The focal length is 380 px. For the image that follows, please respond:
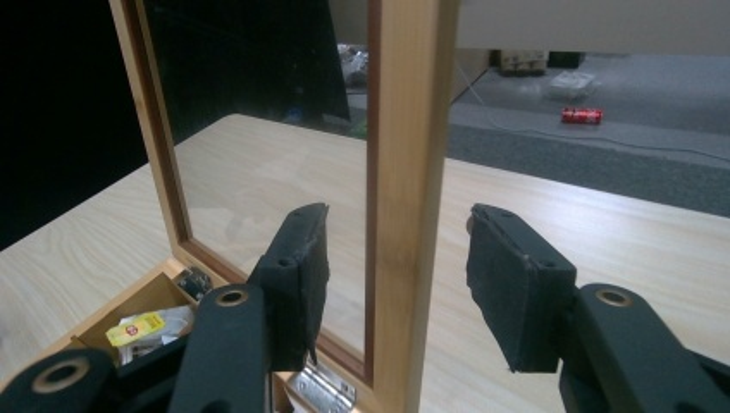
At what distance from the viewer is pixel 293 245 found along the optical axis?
7.9cm

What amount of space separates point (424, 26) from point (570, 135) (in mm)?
1641

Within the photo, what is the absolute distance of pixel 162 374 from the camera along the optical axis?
0.06m

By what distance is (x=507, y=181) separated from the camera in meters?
0.40

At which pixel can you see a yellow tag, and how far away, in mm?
(138, 327), 256 mm

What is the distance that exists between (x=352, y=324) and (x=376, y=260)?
1.89 inches

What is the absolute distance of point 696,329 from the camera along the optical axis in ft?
0.81

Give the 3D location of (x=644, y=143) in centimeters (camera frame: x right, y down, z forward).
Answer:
(104.0, -23.3, 137.8)

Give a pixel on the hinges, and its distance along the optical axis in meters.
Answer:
[322, 391], 0.192 meters

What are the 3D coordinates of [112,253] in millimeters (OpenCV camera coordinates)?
(-299, 56, 441)

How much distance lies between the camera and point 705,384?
0.05 metres

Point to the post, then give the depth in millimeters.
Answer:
(405, 207), 123 millimeters

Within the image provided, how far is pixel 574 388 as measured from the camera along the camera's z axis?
0.215 ft

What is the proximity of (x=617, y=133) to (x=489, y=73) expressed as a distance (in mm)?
810

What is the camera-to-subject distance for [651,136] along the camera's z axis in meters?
1.40

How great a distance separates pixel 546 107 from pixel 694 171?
24.78 inches

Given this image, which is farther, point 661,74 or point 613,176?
point 661,74

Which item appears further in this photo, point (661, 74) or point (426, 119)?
point (661, 74)

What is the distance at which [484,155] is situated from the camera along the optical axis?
1521 millimetres
